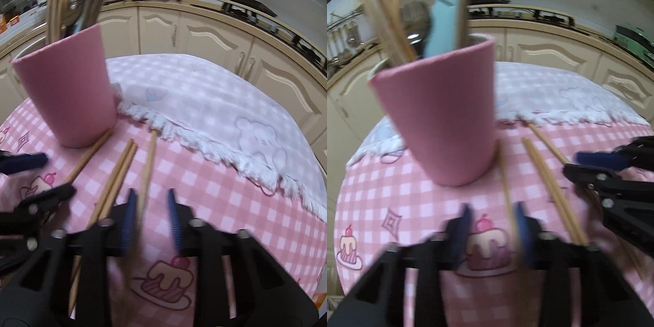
Can you tell how far the fringed white cloth at 200,100 is from the camera? (Unit: cm) Answer: 18.5
What distance separates the checked tablecloth at 251,201 from the camera? (Unit: cm) Answer: 13.0
Distance of the spot at pixel 226,134 from the lens? (Unit: cm) Answer: 16.1
Is the spot at pixel 45,150 less than 20 cm from the camera? Answer: Yes
